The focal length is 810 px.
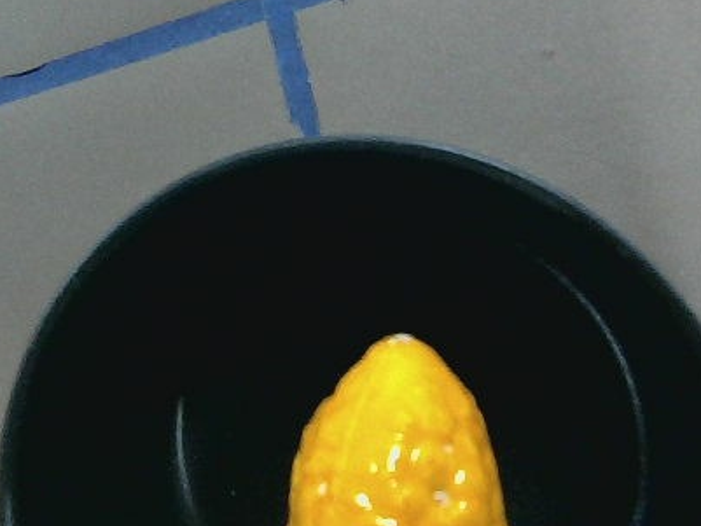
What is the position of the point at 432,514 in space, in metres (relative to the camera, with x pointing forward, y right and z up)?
(0.172, 0.017, -0.054)

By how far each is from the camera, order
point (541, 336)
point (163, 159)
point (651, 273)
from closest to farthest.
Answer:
1. point (651, 273)
2. point (541, 336)
3. point (163, 159)

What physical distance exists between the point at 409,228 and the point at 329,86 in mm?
57

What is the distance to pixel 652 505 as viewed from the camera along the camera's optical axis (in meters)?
0.248

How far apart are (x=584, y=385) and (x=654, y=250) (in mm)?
47

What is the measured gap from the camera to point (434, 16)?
0.267m

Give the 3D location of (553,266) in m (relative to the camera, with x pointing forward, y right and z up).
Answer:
(0.253, 0.063, -0.001)

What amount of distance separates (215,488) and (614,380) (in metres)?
0.136

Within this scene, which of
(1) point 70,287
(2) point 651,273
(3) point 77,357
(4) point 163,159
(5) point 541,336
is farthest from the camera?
(4) point 163,159

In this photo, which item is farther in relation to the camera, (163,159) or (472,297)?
(163,159)

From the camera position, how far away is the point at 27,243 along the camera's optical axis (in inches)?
11.60

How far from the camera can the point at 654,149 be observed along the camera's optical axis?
0.835ft

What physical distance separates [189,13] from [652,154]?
0.162m

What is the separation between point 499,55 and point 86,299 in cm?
15.0

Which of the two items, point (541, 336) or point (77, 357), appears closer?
point (77, 357)

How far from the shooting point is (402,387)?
18.2 cm

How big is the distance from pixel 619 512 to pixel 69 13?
0.254m

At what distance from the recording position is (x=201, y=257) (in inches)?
9.67

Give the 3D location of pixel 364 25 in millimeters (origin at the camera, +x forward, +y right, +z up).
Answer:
(271, 5, 79)

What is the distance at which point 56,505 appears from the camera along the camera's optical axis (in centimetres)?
22.5

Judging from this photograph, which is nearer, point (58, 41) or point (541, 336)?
point (541, 336)

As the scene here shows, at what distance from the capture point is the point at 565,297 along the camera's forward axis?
0.837ft

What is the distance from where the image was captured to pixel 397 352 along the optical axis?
0.626 ft
